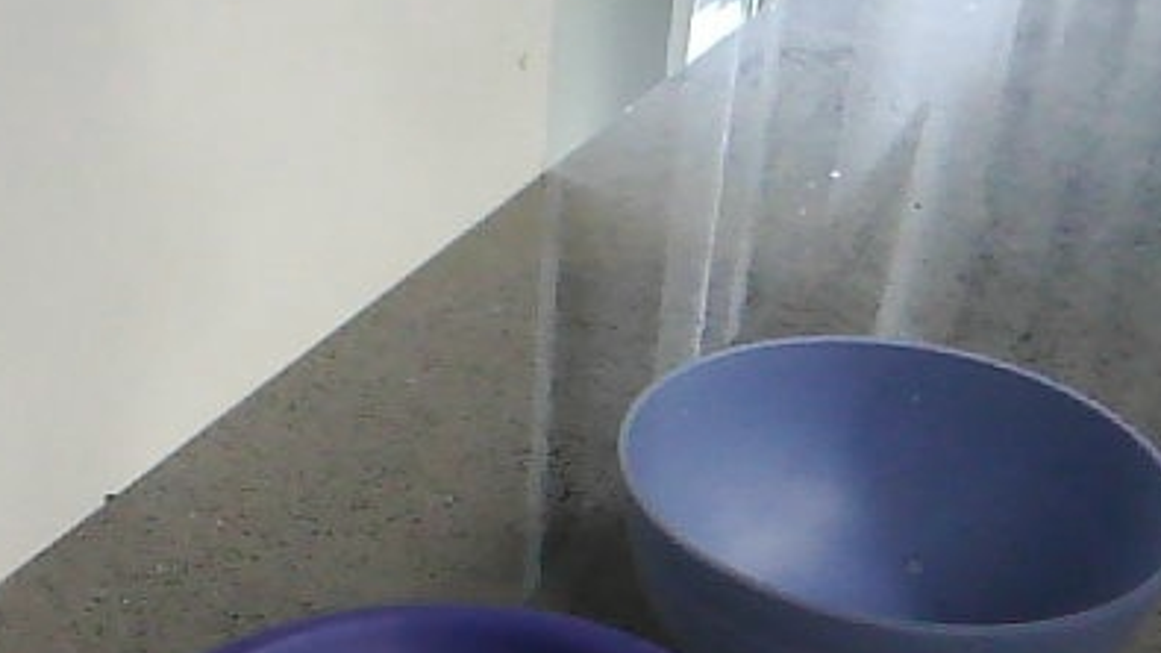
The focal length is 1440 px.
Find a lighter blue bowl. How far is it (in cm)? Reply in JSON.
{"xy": [909, 536], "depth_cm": 45.8}
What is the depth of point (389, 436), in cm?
53.0
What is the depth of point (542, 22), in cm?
69.3
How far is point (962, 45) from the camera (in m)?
0.925
